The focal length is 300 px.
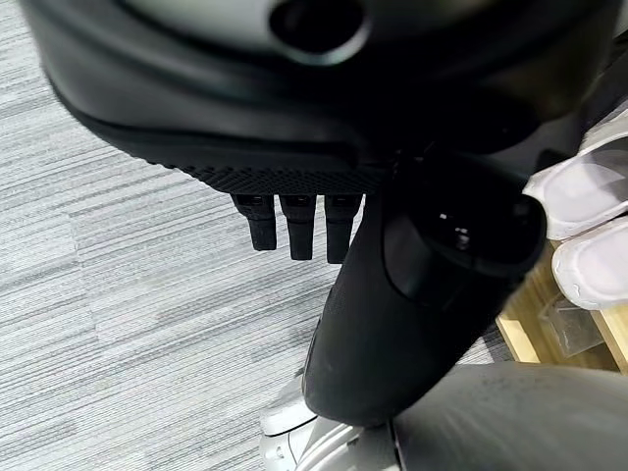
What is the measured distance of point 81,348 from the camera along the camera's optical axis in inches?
18.97

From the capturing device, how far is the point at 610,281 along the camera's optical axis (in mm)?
288

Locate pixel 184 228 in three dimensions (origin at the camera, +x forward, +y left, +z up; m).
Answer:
(0.533, 0.259, 0.034)

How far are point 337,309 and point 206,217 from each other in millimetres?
522

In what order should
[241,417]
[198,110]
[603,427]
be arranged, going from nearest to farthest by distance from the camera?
[198,110] < [603,427] < [241,417]

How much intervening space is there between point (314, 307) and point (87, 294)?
1.248 feet

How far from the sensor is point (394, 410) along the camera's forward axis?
8.3 centimetres

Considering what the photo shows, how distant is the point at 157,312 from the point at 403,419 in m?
0.518

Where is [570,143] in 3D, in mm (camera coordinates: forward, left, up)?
(82, -66, 28)

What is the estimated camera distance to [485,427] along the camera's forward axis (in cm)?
8.1

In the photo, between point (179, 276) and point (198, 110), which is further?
point (179, 276)

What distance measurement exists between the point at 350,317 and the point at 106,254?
0.584 metres

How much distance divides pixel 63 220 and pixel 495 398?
66.5cm

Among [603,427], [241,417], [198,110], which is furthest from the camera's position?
[241,417]

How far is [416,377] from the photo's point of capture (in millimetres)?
70

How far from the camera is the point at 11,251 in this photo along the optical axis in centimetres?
49.1

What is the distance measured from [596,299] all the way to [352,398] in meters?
0.347

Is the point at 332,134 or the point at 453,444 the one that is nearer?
the point at 332,134

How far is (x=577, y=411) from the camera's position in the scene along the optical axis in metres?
0.075

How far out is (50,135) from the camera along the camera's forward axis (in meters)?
0.531

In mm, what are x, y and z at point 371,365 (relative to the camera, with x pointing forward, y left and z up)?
(73, -10, -29)

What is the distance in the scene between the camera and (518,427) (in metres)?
0.077

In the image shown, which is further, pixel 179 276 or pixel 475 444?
pixel 179 276
